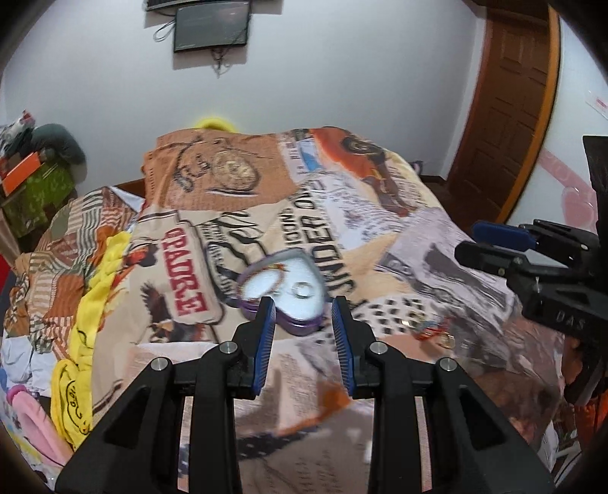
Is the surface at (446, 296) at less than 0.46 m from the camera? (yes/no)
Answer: yes
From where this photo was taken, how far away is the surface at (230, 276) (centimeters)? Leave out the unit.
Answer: 27.6
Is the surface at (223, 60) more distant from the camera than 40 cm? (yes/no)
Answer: yes
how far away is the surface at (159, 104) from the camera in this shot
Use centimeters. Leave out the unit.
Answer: 94.9
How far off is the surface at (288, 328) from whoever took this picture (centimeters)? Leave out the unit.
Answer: 23.5
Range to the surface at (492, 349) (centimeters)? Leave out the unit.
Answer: 17.9
